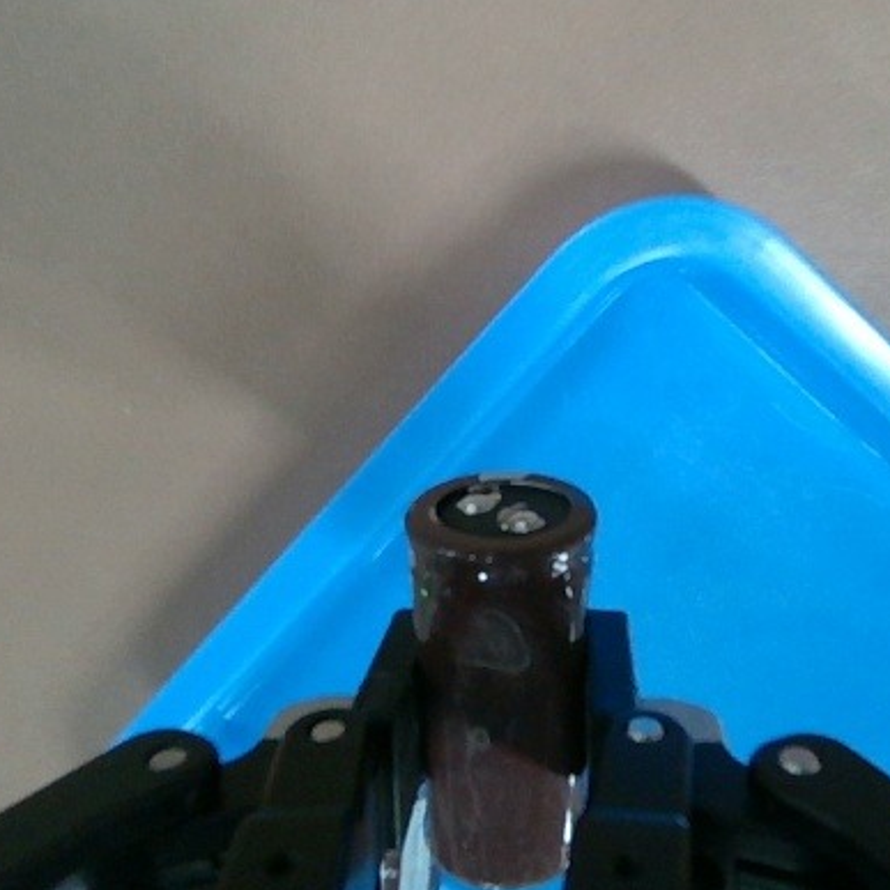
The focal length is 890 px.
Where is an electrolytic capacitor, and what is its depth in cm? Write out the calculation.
Location: (502, 541)
Edges: (424, 681), (582, 681)
Size in the image = 582 - 424 = 158 px
Real size ~ 2.4 cm
Depth = focal length * real size / size in the image = 890 * 2.4 / 158 = 13.5 cm
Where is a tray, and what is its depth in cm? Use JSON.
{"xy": [829, 559], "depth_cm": 25.9}
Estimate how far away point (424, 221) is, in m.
0.228
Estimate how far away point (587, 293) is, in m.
0.202
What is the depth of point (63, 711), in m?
0.271
